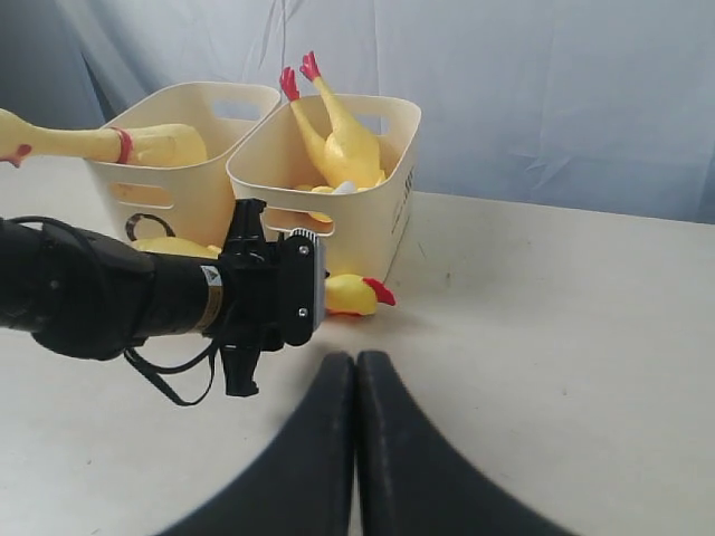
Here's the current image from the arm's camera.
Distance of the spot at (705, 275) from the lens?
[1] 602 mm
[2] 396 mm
[1]

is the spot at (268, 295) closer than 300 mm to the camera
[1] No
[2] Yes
[1]

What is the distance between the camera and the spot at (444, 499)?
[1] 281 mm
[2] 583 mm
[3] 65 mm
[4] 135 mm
[3]

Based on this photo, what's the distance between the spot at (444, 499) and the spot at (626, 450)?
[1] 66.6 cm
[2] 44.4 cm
[2]

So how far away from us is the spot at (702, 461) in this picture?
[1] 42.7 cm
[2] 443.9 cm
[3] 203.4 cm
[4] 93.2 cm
[1]

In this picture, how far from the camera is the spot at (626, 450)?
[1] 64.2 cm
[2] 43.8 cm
[2]

